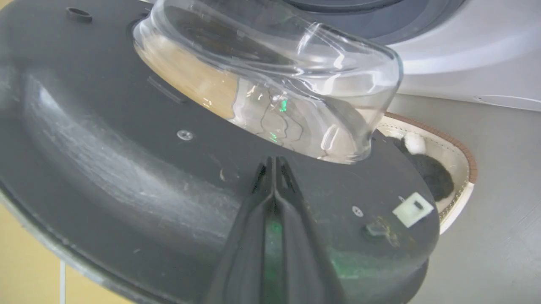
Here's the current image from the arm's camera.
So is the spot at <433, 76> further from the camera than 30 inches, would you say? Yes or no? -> no
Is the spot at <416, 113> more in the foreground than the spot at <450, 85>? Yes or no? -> no
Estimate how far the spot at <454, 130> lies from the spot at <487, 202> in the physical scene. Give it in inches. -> 6.7 inches
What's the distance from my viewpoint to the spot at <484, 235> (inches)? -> 16.6 inches
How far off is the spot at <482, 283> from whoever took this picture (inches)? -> 16.2 inches
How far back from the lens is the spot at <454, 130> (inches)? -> 18.7 inches
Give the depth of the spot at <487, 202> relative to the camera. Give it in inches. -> 16.7 inches
